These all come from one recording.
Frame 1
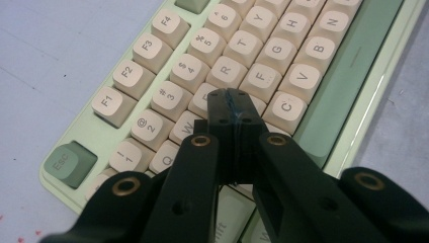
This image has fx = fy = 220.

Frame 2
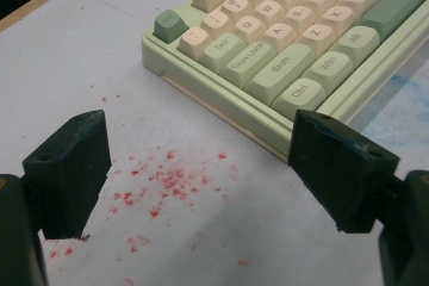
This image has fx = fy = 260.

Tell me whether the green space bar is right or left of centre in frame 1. right
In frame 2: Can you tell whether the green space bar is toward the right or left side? right
